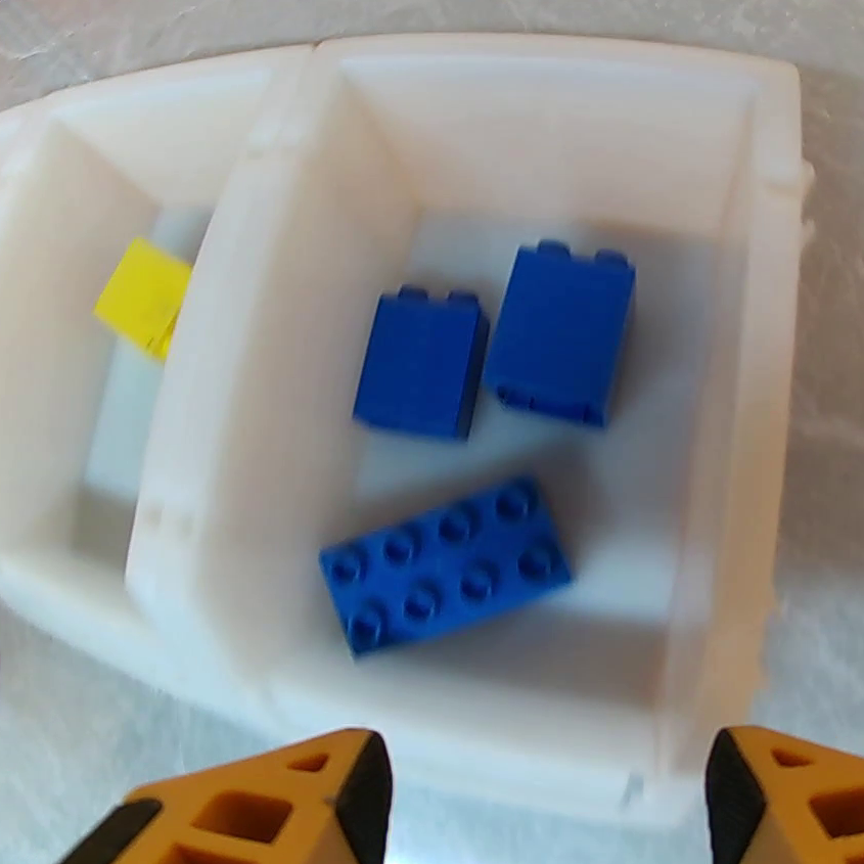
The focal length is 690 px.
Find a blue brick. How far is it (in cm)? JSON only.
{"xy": [422, 367], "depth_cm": 19.2}
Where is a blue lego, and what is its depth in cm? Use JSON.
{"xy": [481, 556], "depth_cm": 17.3}
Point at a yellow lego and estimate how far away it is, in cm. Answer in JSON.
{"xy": [140, 302], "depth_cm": 19.7}
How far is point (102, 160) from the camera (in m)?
0.200
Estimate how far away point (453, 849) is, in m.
0.176
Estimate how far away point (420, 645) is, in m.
0.187
